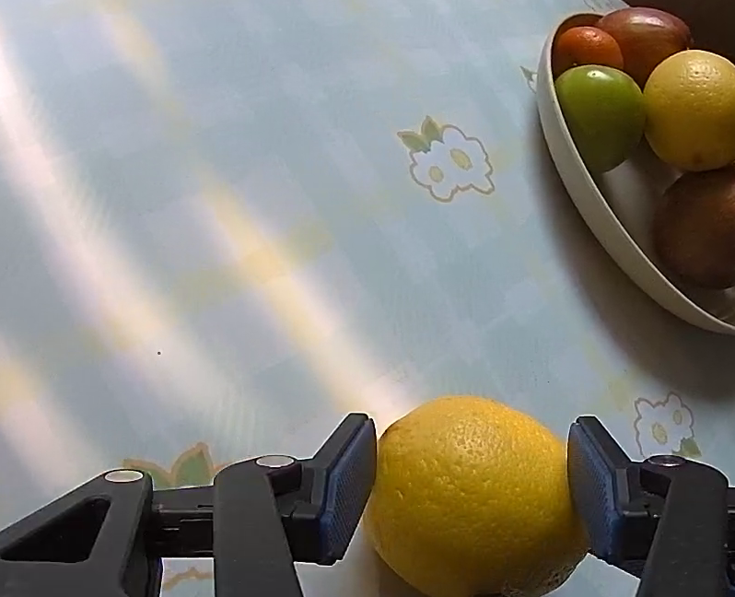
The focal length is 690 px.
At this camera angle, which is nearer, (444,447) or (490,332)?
(444,447)

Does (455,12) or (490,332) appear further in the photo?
(455,12)

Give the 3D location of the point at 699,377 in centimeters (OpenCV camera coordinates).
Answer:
(15.7, 3.9, 30.1)

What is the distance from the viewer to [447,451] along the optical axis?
14.5cm

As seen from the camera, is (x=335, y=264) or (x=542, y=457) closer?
(x=542, y=457)

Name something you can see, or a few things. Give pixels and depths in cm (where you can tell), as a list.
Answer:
- flowered tablecloth [113,106]: 19.7 cm
- yellow lemon [472,502]: 13.9 cm
- plate [629,198]

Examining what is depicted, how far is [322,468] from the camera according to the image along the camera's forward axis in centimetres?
11.2

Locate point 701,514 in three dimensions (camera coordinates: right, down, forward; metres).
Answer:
(0.043, 0.029, 0.080)

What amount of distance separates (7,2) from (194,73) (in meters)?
0.071

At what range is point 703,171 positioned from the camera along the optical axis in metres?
0.288

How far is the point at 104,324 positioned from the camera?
0.172 meters

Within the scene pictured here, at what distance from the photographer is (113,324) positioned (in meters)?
0.173

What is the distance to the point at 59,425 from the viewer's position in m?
0.155

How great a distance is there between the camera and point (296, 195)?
0.221 metres

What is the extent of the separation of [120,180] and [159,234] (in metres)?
0.020

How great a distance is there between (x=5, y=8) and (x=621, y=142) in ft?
0.830

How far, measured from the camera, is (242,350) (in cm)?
19.0

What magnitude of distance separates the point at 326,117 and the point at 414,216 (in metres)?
0.048
